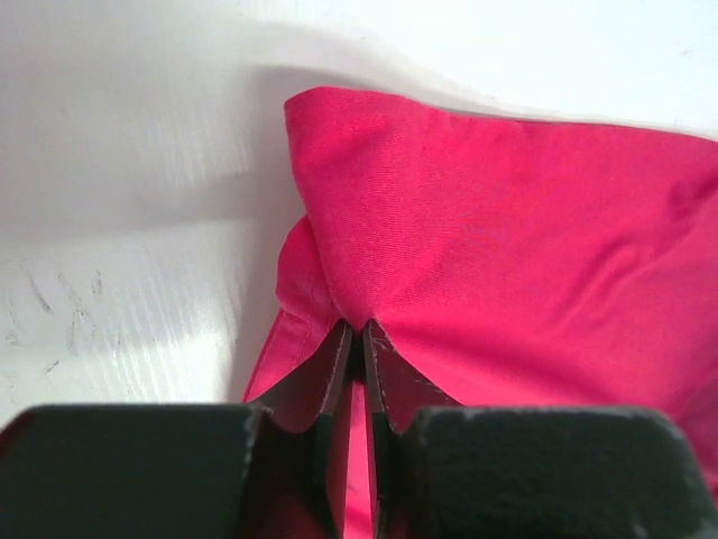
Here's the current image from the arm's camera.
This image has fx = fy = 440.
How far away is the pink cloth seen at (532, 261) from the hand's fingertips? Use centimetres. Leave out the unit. 12.7
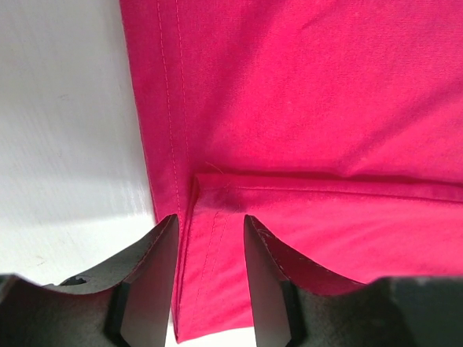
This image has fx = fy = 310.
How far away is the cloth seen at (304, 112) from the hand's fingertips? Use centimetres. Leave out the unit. 6.8
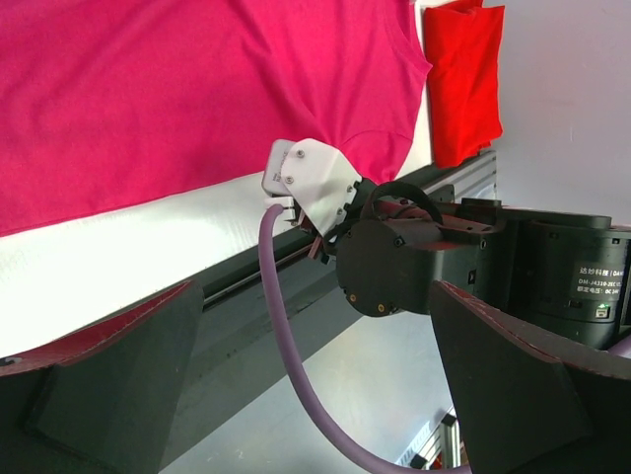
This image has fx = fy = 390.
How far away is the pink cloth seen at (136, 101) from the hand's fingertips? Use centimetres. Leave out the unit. 23.9
